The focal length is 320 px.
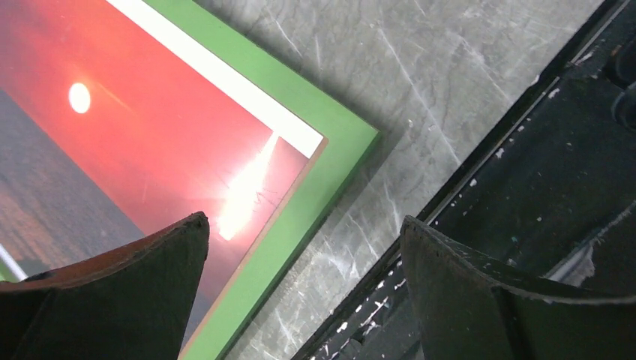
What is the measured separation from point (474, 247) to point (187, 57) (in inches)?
8.86

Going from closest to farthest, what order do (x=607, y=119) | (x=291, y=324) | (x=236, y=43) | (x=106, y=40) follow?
(x=607, y=119) < (x=236, y=43) < (x=291, y=324) < (x=106, y=40)

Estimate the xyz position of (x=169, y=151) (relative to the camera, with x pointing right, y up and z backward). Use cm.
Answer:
(-11.1, 2.3, -24.2)

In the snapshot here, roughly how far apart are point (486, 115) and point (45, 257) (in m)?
0.39

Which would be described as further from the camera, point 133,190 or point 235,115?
point 133,190

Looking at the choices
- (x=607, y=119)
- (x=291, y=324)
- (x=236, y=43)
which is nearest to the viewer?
(x=607, y=119)

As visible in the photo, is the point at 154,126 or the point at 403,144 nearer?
the point at 403,144

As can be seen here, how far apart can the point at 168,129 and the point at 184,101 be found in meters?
0.03

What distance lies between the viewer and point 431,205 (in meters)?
0.19

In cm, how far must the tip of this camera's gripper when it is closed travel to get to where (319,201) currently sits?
5.5

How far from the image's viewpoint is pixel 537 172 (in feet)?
0.55

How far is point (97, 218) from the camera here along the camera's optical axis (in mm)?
273

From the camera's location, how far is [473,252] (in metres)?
0.10

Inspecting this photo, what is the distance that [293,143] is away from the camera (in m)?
0.21

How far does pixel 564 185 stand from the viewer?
165 mm

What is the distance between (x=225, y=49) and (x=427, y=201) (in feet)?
0.53

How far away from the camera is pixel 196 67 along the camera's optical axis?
0.743 feet

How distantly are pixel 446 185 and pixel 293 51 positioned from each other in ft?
0.42

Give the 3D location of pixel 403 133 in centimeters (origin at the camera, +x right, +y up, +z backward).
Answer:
(5.1, 2.8, -19.1)

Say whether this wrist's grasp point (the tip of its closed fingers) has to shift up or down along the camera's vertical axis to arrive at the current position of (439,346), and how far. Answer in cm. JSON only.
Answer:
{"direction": "down", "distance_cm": 3.4}

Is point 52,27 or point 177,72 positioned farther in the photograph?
point 52,27

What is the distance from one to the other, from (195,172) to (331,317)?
140mm

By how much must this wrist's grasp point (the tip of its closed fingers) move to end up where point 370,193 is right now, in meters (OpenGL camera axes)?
(0.039, 0.010, -0.052)

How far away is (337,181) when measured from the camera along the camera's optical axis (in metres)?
0.20

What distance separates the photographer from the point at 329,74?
0.20 metres

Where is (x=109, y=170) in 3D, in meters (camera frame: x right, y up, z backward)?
(-0.171, 0.009, -0.264)

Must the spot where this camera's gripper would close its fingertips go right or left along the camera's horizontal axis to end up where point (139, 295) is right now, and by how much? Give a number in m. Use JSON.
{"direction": "left", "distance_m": 0.044}
